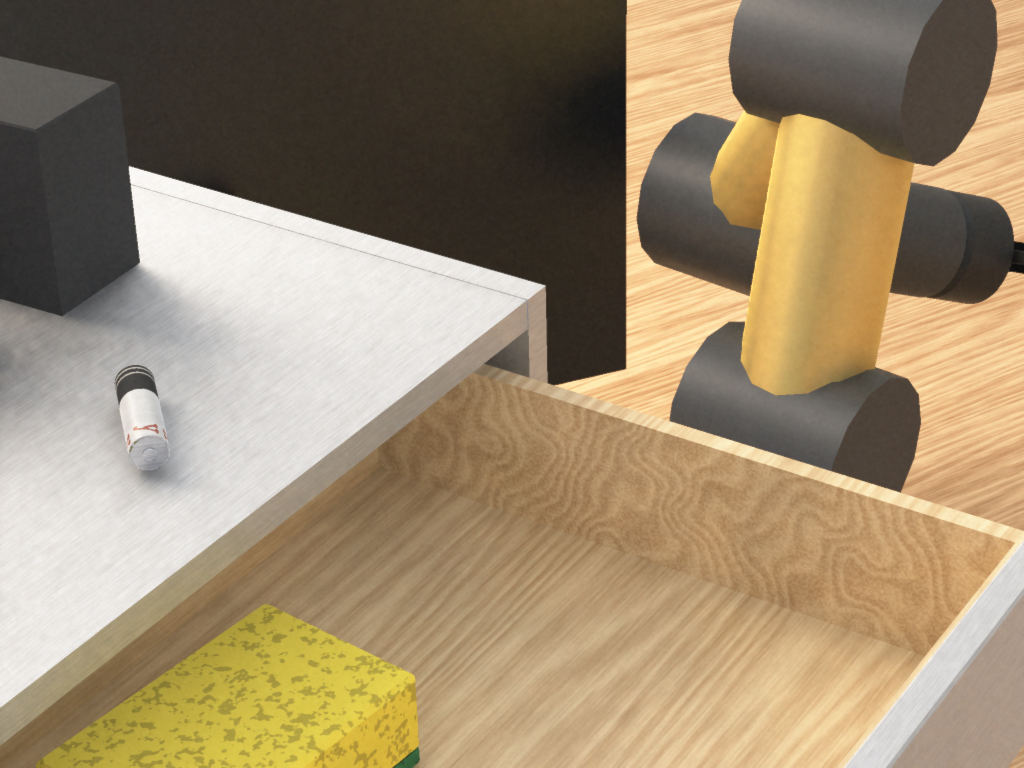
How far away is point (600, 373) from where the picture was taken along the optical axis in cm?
160.9

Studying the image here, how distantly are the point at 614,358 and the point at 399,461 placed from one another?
656 mm

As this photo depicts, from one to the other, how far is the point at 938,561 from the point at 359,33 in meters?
0.69

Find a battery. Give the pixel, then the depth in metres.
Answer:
(142,418), 0.812 metres

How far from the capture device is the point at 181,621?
34.70 inches

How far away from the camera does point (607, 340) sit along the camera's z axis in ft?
5.24

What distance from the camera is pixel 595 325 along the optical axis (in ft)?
5.21

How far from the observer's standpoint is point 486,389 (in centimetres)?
91.8

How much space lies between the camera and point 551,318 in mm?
1571

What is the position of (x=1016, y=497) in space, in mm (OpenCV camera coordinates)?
(352, 79, 1633)

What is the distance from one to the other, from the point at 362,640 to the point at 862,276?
507 millimetres

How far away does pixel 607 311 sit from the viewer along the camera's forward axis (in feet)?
5.20

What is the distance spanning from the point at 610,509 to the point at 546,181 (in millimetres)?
635

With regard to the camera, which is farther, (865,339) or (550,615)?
(865,339)

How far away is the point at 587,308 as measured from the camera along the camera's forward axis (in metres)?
1.58

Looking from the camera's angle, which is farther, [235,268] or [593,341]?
[593,341]

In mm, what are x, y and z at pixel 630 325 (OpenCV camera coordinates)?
(94, -46, 1855)

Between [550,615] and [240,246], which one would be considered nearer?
[550,615]
